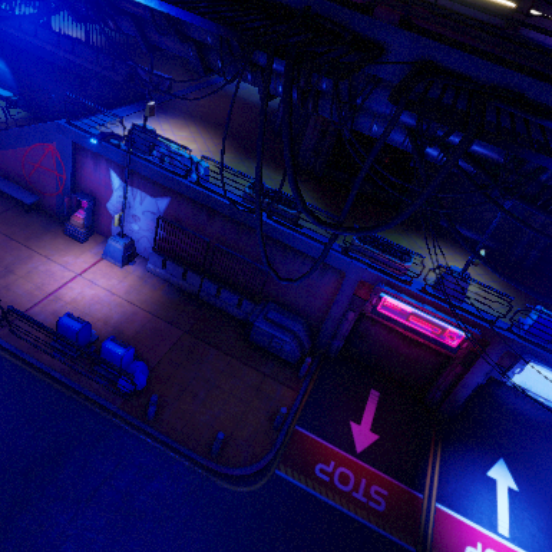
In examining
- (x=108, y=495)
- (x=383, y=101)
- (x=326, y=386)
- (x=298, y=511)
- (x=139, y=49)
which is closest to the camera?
(x=383, y=101)

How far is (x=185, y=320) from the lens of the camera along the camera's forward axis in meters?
18.2

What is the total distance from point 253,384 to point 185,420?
9.06 feet

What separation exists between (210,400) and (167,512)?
359cm

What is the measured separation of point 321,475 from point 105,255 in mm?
12020

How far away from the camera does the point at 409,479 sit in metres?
15.9

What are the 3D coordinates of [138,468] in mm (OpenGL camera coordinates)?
(-3957, -5465, -13874)

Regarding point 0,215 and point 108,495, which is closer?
point 108,495

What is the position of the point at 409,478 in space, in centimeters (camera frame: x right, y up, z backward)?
(450, -669, -1595)

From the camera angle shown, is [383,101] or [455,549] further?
[455,549]

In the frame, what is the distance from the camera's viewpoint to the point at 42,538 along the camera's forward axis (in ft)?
39.5

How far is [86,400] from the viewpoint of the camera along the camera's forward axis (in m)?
15.0

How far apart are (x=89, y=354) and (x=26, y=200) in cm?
936

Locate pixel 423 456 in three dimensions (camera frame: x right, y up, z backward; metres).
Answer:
(5.24, -6.29, -16.72)

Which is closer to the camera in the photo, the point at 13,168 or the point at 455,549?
the point at 455,549

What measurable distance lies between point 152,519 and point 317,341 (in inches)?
330

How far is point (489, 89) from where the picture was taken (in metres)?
5.43

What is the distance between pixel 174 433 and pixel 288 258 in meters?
7.07

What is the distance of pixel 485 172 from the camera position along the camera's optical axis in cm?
815

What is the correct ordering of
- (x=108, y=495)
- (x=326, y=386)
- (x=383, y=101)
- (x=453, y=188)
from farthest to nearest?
1. (x=453, y=188)
2. (x=326, y=386)
3. (x=108, y=495)
4. (x=383, y=101)

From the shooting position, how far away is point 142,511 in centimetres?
1309

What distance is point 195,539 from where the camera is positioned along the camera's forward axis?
12921mm

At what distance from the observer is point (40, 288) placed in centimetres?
1750
